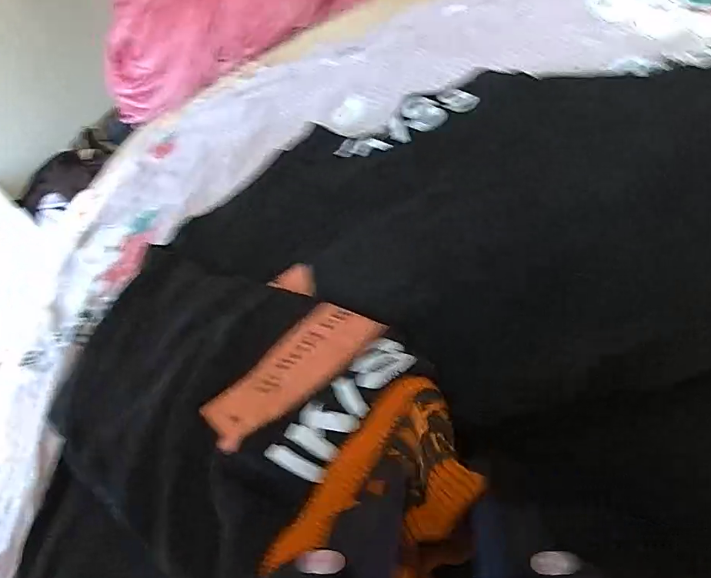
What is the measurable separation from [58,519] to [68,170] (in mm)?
1907

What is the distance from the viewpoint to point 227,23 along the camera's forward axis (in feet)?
3.171

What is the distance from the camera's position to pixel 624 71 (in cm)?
23.0

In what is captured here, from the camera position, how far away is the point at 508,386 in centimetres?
13.1

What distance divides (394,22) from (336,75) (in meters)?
0.190

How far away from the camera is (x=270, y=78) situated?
0.584 metres

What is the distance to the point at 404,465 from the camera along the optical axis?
0.107 meters

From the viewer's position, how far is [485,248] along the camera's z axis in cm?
17.5

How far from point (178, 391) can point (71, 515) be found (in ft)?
0.356

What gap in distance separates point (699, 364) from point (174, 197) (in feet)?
1.564

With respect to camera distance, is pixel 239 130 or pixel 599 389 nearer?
pixel 599 389

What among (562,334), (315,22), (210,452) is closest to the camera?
(562,334)

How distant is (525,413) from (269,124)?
39.7 cm

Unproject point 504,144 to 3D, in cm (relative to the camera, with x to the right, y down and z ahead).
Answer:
(7.0, -7.2, 21.5)

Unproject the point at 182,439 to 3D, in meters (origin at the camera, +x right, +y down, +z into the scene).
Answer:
(-0.069, 0.055, 0.169)

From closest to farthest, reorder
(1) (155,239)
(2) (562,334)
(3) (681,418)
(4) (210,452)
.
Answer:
(3) (681,418) → (2) (562,334) → (4) (210,452) → (1) (155,239)

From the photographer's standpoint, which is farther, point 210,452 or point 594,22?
point 594,22

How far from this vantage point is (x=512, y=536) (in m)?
0.075

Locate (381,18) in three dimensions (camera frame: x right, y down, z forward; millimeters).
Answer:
(23, -431, 664)

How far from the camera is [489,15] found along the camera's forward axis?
40.4 cm

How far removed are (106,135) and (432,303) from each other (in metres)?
2.343

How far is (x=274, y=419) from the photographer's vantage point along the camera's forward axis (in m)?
0.152

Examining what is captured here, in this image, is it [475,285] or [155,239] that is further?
[155,239]
